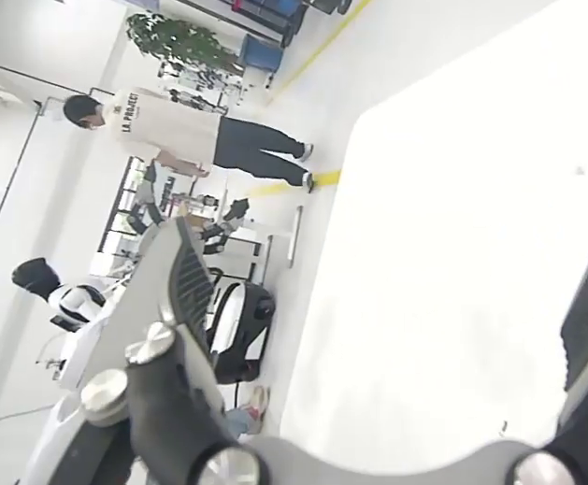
Need depth of the spot at pixel (549, 75) from the camera. Measure in feet. Answer in JSON.
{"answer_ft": 1.1}

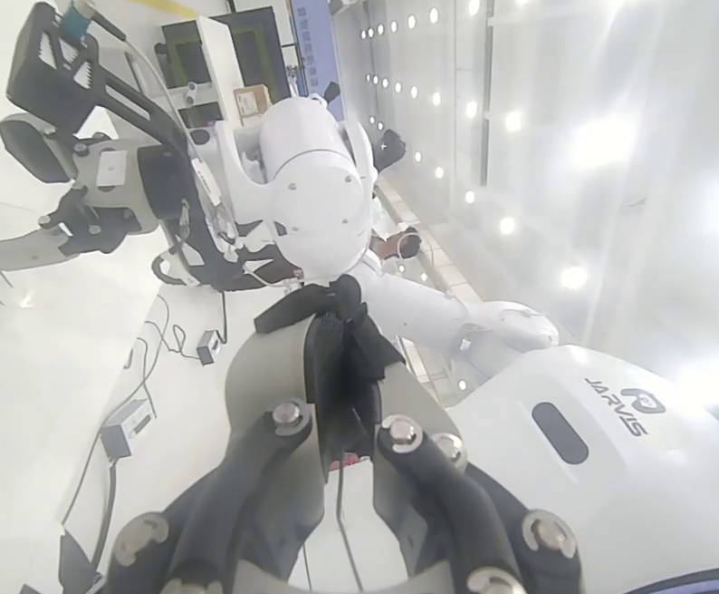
Need depth of the spot at pixel (12, 264) from the camera. Measure in feet. Answer in JSON.
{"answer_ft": 1.0}

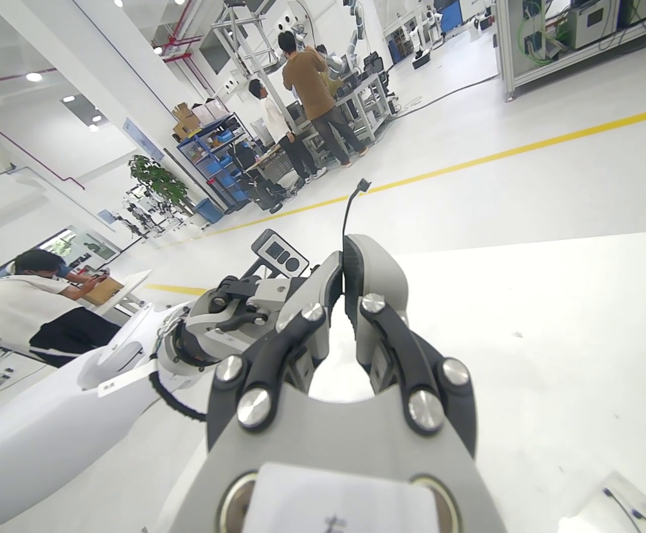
Need depth of the spot at pixel (179, 108) from the camera. Measure in feet. Answer in JSON.
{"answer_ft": 12.5}

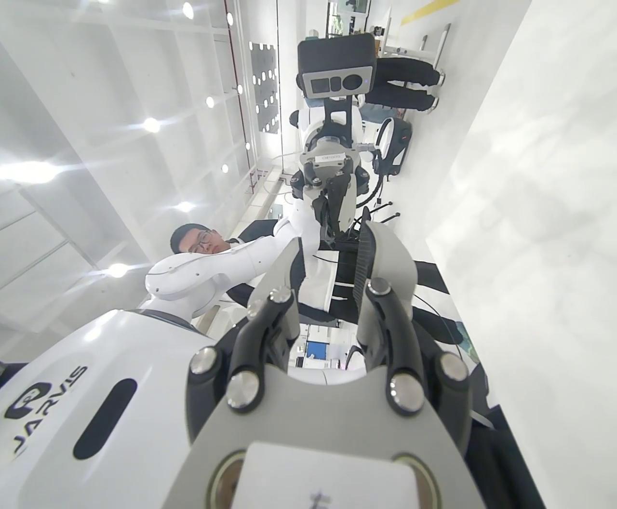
Need depth of the spot at pixel (90, 257) from the camera. Measure in feet. Answer in JSON.
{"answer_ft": 10.0}

